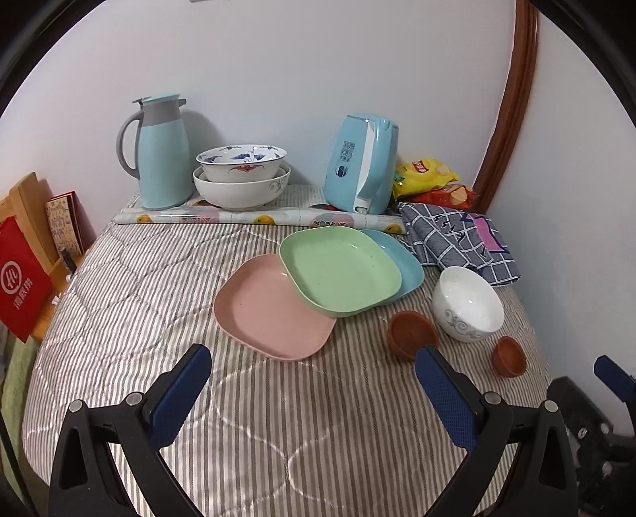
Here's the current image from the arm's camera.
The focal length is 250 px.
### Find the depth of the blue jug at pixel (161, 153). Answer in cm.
The distance from the camera to the blue jug at pixel (161, 153) comes out to 35.6 centimetres.

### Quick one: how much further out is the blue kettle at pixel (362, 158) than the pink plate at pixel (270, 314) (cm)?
Depth-wise, the blue kettle at pixel (362, 158) exceeds the pink plate at pixel (270, 314) by 11.0 centimetres.

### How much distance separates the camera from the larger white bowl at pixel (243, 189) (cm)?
The larger white bowl at pixel (243, 189) is at a depth of 37.6 centimetres.

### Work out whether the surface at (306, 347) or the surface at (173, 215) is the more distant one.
Depth comparison of the surface at (306, 347) and the surface at (173, 215): the farther is the surface at (173, 215).

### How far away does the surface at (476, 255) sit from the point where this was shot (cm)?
The range from the camera to the surface at (476, 255) is 41.4 centimetres.

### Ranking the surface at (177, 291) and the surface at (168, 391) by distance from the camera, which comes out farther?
In this photo, of the surface at (177, 291) and the surface at (168, 391), the more distant one is the surface at (177, 291).

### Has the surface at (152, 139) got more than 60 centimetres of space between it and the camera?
no

